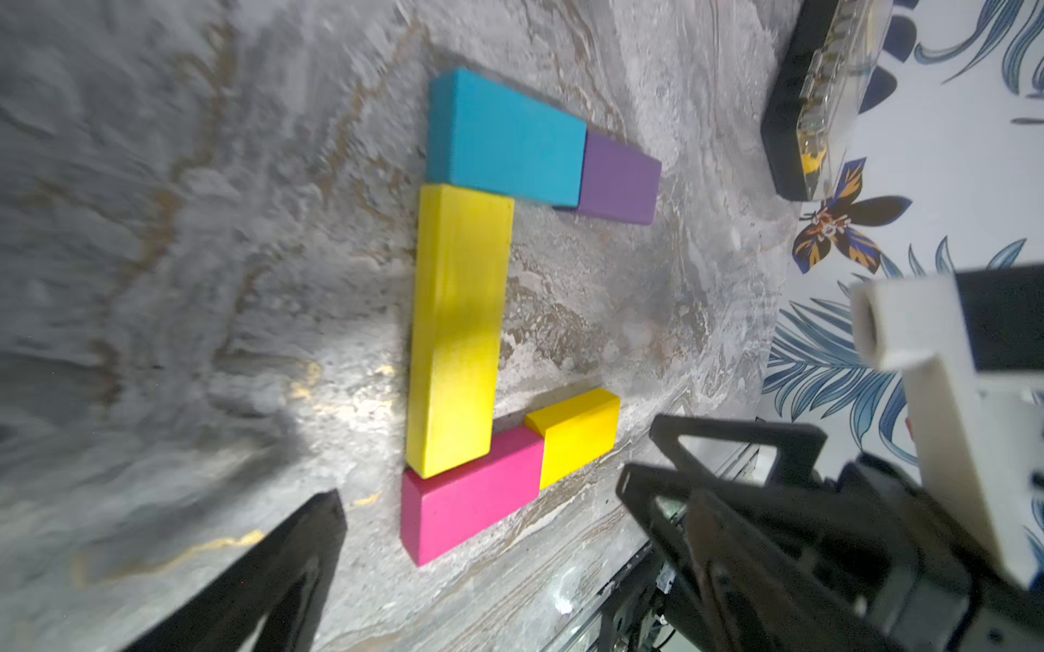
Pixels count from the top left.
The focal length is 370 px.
<question>Can you tell whether the long yellow block at (465,218) is broader than 2 in?</question>
<answer>no</answer>
<question>How long is the long yellow block at (465,218) in reality (inches)?</question>
<answer>It comes to about 3.4 in.</answer>
<question>What is the distance between the magenta block at (454,503) and the teal block at (505,145), measured point to point (inches)?</question>
<answer>approx 4.6 in</answer>
<question>Depth to the magenta block at (454,503), please. In inches, please.</question>
<answer>Estimated at 5.2 in.</answer>
<question>Depth to the long yellow block at (465,218), please. In inches, please.</question>
<answer>It's roughly 4.4 in from the lens.</answer>
